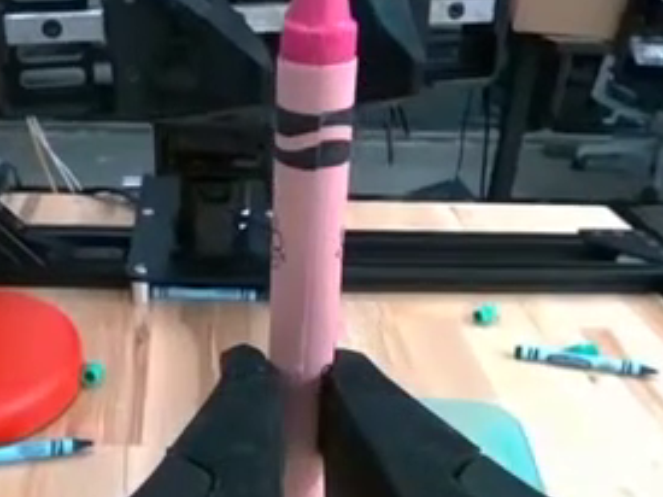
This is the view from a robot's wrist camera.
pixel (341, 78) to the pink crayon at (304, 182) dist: 1.2 cm
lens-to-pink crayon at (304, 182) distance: 9.0 cm
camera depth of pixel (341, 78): 8.7 cm
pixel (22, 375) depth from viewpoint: 43.0 cm
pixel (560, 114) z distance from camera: 353.4 cm
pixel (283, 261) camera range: 9.5 cm
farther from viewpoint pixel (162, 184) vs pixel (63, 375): pixel (162, 184)
